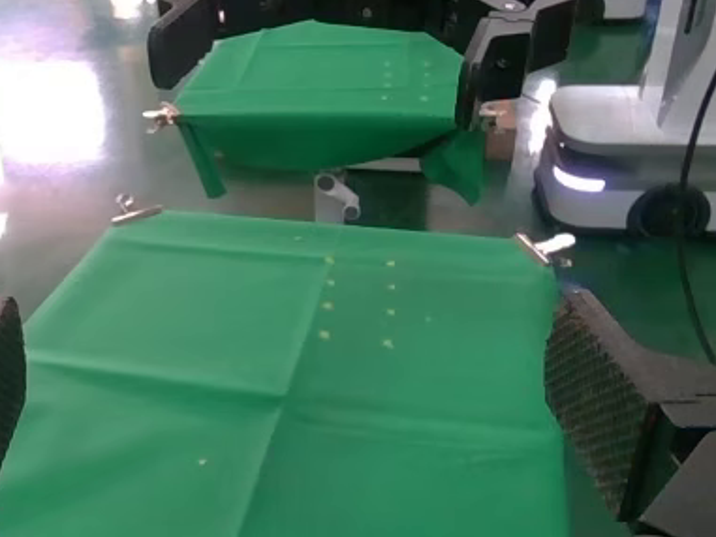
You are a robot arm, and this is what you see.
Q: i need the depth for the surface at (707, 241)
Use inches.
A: Roughly 86.6 in.
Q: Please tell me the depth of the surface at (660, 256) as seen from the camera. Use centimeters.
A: Estimated at 215.0 cm.
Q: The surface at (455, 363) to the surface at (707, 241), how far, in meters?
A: ~1.531 m
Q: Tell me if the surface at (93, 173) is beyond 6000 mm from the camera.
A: No
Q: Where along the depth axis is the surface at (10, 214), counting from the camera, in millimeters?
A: 2348 mm or so.
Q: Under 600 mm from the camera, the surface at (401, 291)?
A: No
